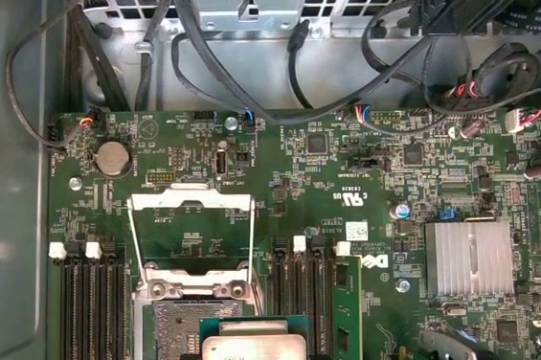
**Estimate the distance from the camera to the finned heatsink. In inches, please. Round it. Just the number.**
8

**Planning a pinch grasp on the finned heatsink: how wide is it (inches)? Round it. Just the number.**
2

